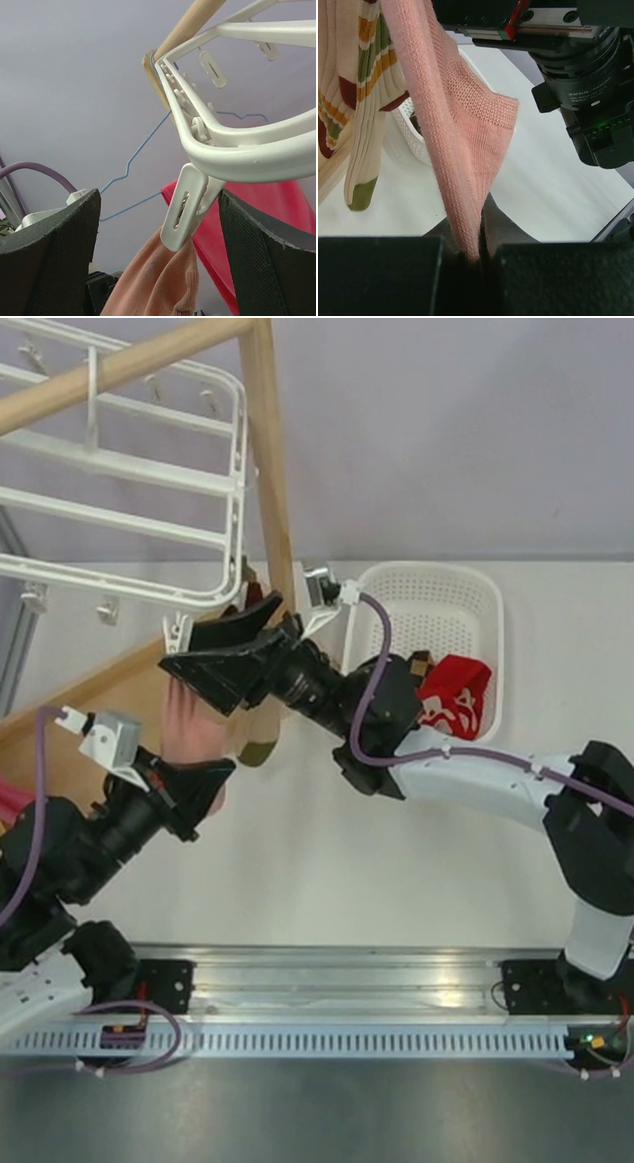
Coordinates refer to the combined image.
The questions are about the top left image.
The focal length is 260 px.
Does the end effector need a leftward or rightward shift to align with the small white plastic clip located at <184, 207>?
right
